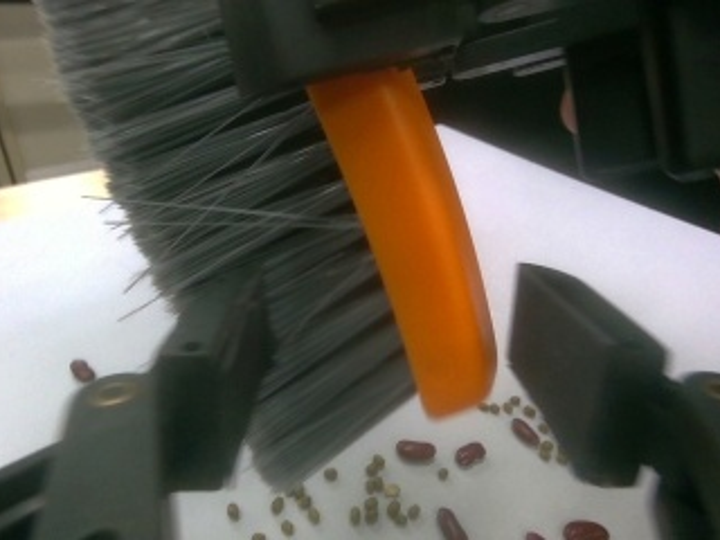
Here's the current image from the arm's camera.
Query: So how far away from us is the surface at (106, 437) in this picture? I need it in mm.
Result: 68 millimeters.
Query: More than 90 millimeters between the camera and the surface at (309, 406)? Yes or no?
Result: Yes.
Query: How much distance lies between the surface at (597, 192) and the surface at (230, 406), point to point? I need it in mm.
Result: 475 millimeters.
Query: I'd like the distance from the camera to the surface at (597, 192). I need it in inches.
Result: 18.9 inches.
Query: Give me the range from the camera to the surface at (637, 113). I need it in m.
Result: 0.085 meters.
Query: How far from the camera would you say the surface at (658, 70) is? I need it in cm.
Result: 6.2 centimeters.
